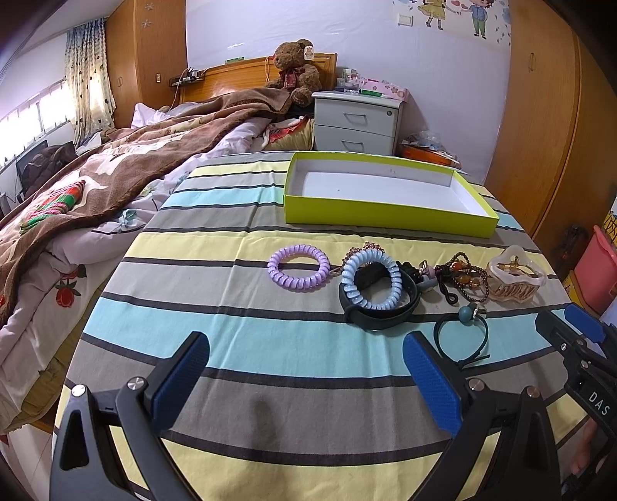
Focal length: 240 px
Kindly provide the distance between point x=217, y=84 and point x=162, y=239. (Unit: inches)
75.6 in.
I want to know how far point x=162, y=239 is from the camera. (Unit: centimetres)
24.2 cm.
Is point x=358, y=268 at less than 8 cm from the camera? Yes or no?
No.
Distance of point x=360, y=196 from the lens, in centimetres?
30.0 cm.
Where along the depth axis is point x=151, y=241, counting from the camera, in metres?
0.239 m.
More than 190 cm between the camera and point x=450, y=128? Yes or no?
No.
